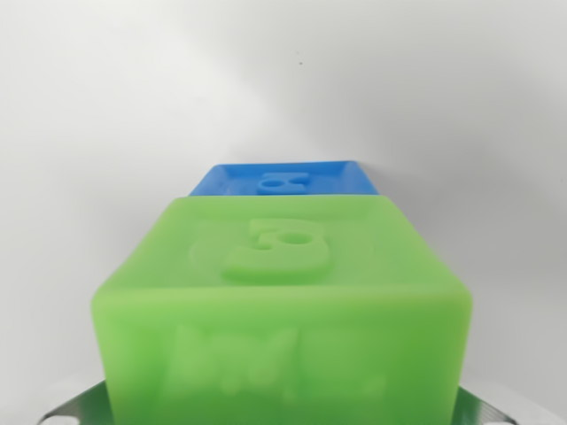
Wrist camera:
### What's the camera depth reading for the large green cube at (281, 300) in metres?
0.072

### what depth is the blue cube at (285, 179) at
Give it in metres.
0.147

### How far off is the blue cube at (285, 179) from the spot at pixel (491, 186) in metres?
0.080

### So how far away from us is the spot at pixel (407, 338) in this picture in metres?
0.075

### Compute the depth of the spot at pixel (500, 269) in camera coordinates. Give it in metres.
0.178

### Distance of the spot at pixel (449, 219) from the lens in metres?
0.172

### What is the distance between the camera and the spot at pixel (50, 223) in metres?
0.174

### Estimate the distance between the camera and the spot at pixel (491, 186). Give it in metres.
0.169

